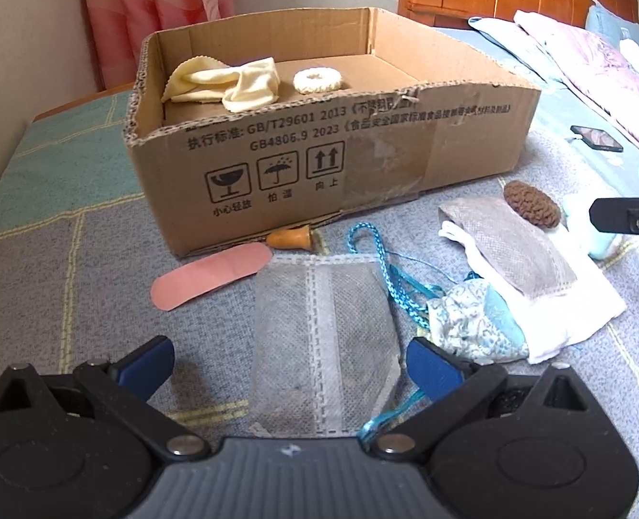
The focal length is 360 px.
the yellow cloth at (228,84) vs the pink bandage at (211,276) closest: the pink bandage
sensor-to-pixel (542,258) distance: 16.9 cm
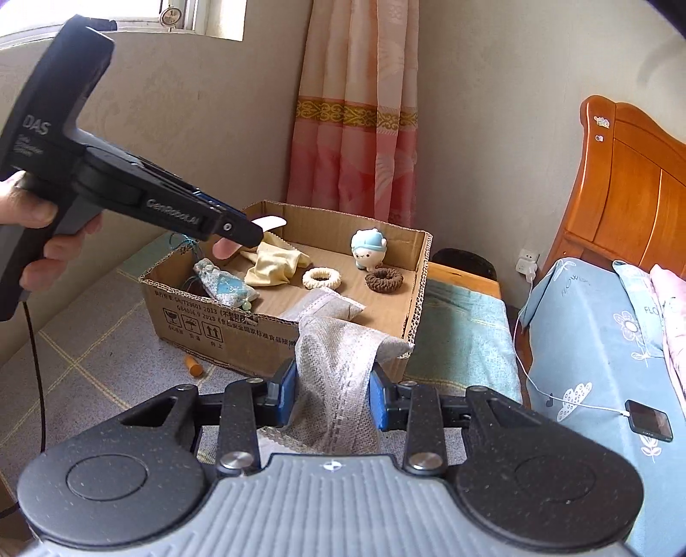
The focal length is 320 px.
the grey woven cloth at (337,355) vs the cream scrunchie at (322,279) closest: the grey woven cloth
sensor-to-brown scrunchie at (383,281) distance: 38.4 cm
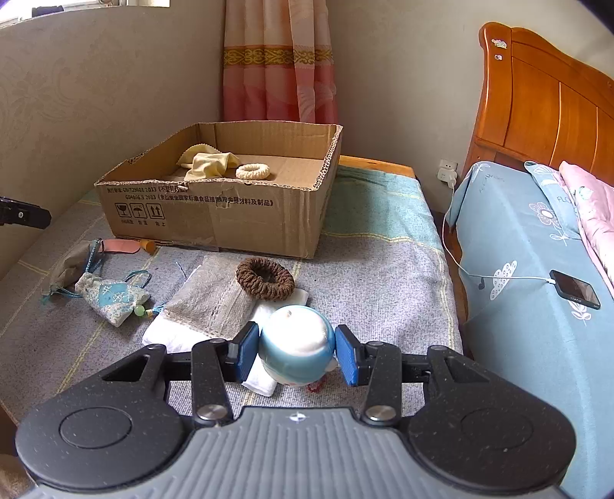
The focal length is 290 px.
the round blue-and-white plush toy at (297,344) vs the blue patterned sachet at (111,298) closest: the round blue-and-white plush toy
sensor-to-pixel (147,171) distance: 34.5 cm
